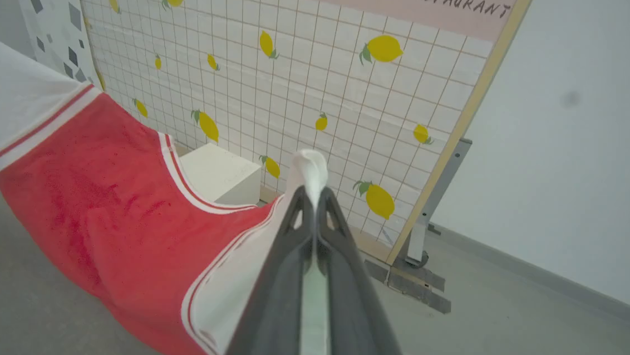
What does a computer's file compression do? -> It encodes data so that a file takes up less storage space.
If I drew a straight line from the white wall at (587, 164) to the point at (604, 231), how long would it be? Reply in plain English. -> Around 20.1 cm.
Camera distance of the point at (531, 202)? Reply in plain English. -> It's about 74.2 cm away.
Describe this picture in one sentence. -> A dark gripper holds up a red and white cloth in front of a white grid-patterned panel decorated with yellow lemons, with a plain pale wall to the right.
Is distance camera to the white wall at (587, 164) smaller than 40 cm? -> No
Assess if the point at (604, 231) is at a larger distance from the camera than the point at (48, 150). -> Yes
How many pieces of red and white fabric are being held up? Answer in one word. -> One
